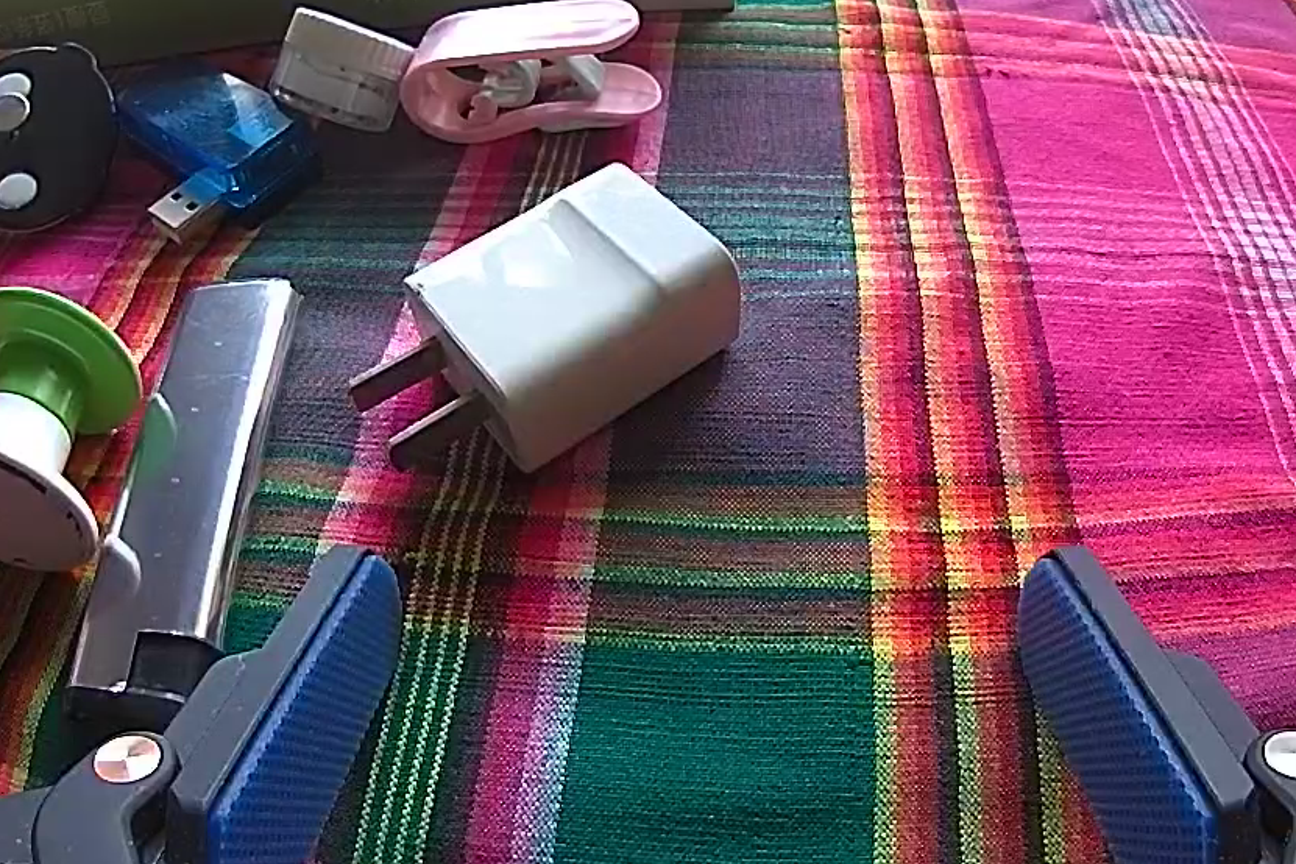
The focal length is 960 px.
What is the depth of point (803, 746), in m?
0.11
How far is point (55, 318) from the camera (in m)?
0.12
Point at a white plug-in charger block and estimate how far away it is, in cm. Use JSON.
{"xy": [584, 311], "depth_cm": 13.1}
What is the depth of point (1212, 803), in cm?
6.2
